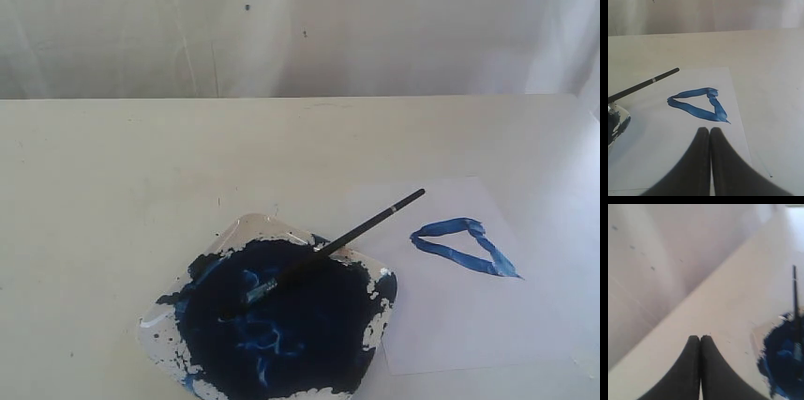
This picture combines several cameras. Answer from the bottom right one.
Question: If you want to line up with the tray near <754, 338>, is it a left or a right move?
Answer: Right

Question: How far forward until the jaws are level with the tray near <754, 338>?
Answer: 13.9 in

